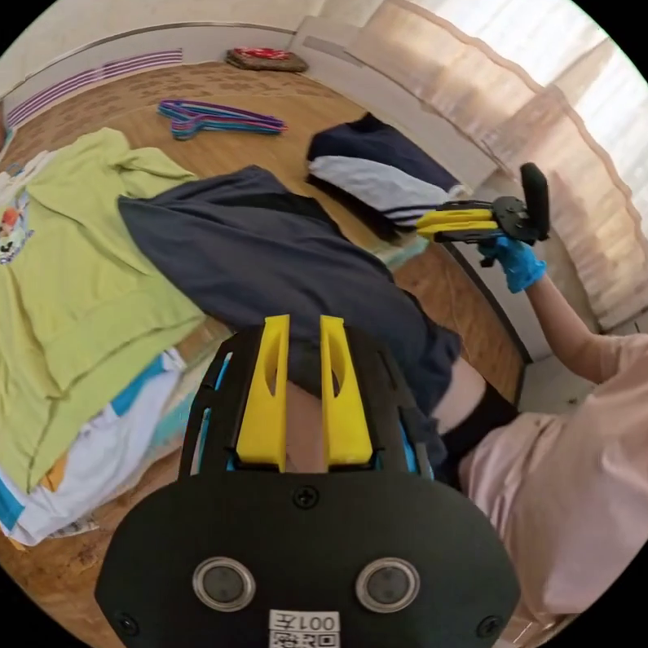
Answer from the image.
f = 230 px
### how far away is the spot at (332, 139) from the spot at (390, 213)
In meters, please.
Roughly 0.237 m.

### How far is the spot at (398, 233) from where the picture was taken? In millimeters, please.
Roughly 467 mm.

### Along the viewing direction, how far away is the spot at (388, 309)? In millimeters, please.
Roughly 314 mm.

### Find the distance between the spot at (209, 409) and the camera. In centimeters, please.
Roughly 7.1 cm.

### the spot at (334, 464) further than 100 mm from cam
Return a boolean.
False

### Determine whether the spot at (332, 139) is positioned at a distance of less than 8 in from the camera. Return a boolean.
False

